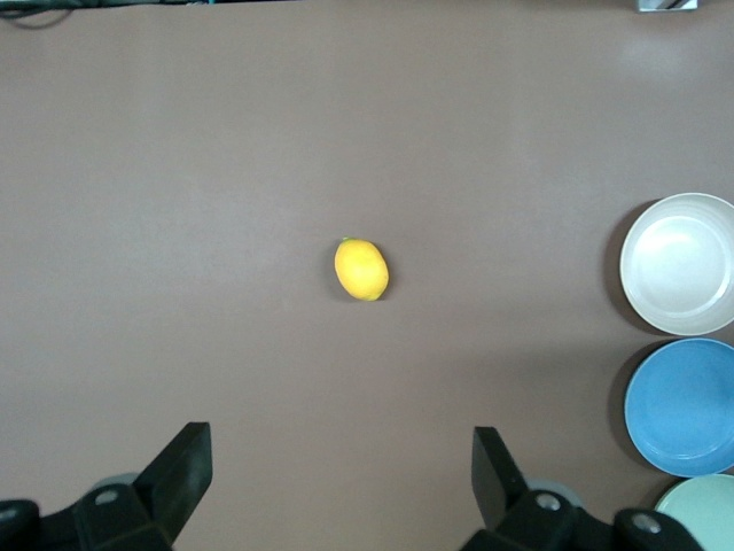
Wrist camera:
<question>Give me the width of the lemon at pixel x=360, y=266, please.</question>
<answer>Approximately 67 mm.</answer>
